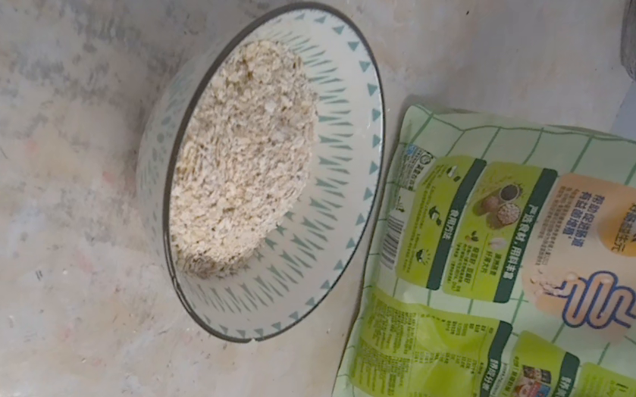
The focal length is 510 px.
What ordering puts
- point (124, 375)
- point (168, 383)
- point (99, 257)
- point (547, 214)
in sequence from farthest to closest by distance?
point (547, 214) > point (168, 383) > point (124, 375) > point (99, 257)

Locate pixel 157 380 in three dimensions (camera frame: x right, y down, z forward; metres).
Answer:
(-0.082, 0.088, 0.244)

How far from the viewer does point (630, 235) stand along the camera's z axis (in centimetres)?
29.7

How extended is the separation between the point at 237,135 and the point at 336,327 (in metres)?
0.21

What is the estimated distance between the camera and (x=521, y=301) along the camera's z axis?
316mm

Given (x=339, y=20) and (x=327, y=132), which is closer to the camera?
(x=339, y=20)

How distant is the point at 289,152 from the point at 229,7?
2.52 inches

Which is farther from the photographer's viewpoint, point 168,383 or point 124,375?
point 168,383

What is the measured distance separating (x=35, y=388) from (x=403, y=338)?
0.23 meters

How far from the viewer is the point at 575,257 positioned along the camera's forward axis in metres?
0.30

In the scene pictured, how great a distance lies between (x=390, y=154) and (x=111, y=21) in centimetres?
21.4

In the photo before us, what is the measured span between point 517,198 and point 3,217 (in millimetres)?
265

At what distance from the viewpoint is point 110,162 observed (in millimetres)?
198

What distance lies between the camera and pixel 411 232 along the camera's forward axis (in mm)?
343

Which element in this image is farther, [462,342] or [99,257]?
[462,342]

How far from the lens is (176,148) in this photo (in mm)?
153

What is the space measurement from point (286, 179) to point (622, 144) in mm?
184

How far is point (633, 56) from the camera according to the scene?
633 mm

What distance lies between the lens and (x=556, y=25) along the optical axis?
1.629 feet

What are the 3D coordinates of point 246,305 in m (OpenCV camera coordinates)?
(-0.031, 0.044, 0.220)

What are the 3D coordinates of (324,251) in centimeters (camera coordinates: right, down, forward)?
(0.1, 2.4, 24.3)

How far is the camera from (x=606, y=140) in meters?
0.32

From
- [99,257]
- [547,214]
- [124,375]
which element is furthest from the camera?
[547,214]
